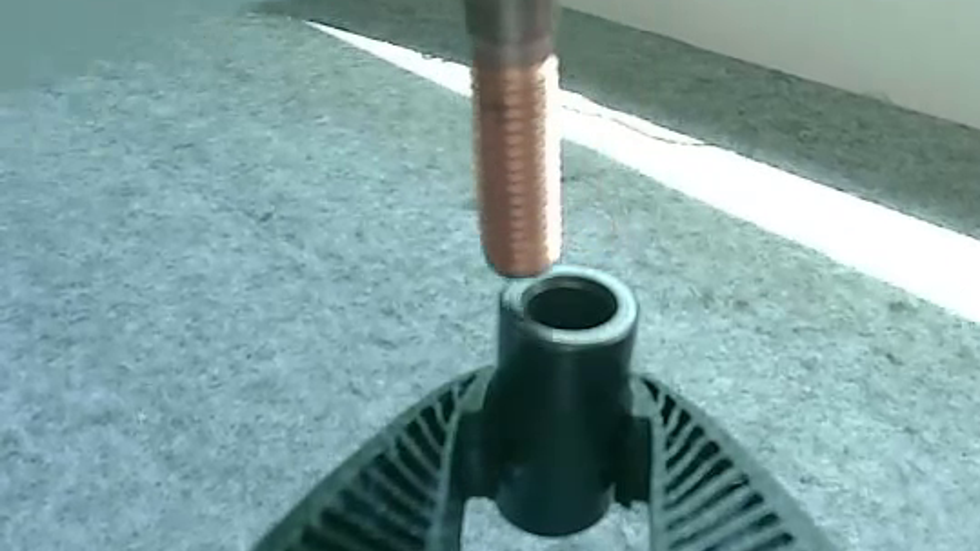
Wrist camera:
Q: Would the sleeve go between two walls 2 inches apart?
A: Yes.
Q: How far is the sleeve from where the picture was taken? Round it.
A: 4 inches.
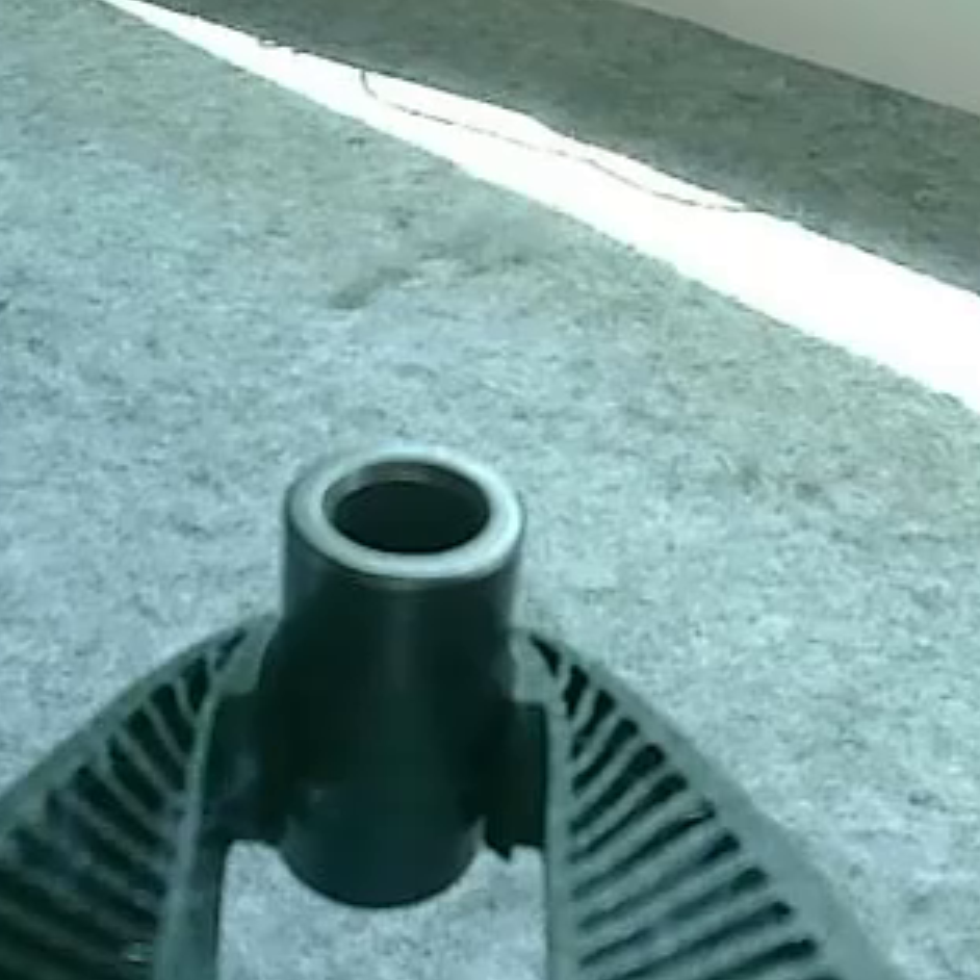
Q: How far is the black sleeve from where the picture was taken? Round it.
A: 4 inches.
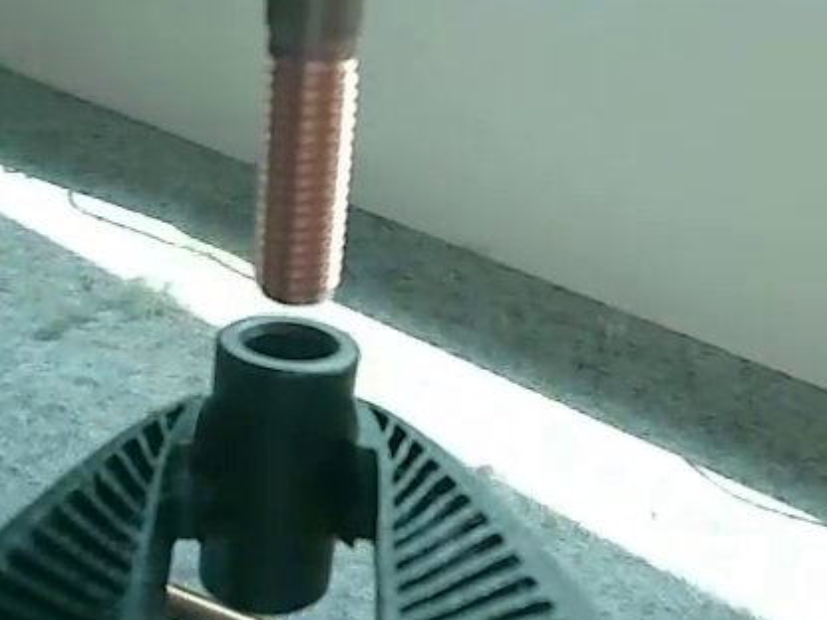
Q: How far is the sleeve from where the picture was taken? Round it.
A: 5 inches.
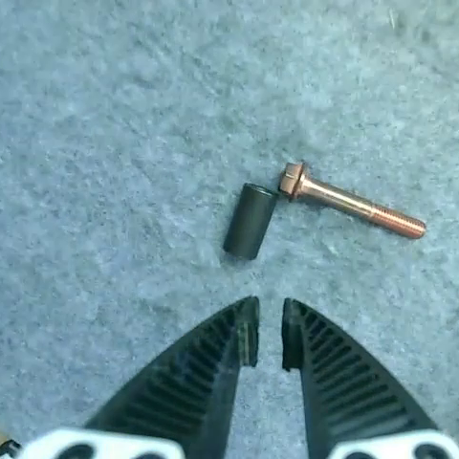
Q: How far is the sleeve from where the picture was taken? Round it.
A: 8 inches.
